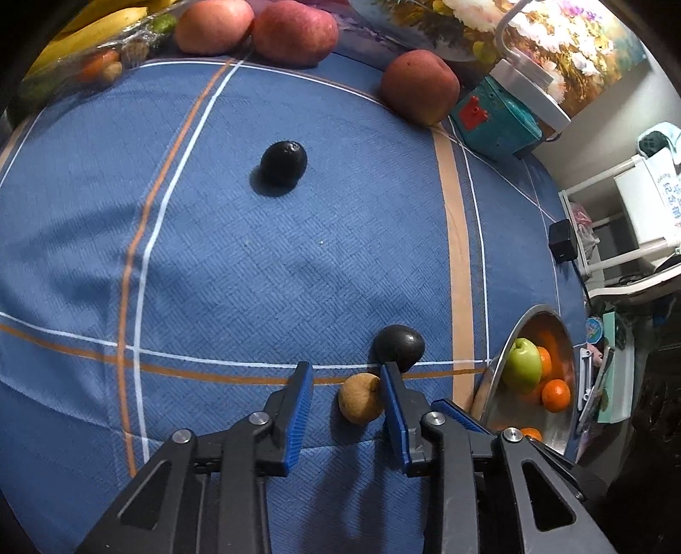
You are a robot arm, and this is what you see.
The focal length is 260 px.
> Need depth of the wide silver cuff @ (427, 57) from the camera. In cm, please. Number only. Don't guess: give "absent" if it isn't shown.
absent
> Measure the straight-line distance from point (223, 177) to point (238, 389). In cm, please. Number only.
11.3
